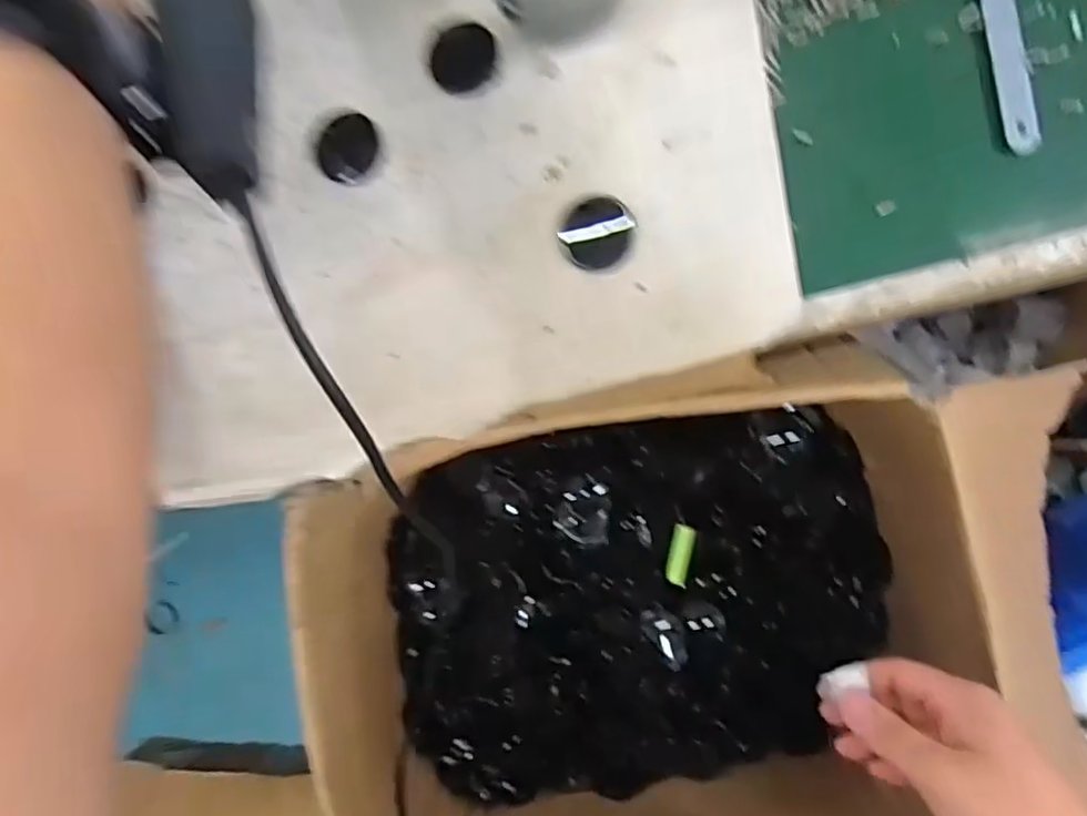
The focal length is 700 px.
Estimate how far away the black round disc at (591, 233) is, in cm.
35.9
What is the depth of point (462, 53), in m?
0.364
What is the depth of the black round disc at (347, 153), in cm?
37.4
